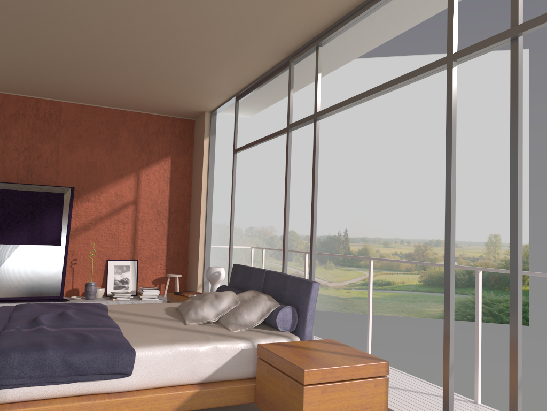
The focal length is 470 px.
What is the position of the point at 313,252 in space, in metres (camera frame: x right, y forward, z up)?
(0.37, 4.40, -0.44)

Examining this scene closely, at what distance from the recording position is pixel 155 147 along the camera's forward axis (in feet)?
24.9

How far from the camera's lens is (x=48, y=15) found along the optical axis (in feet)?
13.9

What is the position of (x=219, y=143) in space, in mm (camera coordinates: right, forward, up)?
(-2919, 25507, 3351)

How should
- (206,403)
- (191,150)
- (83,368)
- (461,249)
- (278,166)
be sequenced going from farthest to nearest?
(278,166) → (461,249) → (191,150) → (206,403) → (83,368)

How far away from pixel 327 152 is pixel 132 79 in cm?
1865

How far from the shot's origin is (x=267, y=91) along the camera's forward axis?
6.26 m

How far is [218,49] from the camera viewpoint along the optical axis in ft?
16.0

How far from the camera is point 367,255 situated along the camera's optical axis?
76.0ft

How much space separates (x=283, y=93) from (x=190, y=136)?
2.16 meters

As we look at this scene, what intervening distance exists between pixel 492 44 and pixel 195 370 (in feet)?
8.56

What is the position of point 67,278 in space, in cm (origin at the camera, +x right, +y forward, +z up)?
(-302, 696, -107)

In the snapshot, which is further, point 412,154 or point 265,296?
point 412,154

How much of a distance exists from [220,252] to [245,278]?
67.9 ft

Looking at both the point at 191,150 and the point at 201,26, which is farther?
the point at 191,150

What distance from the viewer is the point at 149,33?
4556mm

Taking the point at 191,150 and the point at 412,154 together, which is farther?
the point at 412,154

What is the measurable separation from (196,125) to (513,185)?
599 cm

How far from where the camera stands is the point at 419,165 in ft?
75.0

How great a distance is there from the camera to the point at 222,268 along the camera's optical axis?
5.15 m

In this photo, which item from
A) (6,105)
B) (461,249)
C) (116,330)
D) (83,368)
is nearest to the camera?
(83,368)

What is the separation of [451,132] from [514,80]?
18.0 inches

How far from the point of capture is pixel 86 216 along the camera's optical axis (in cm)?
711
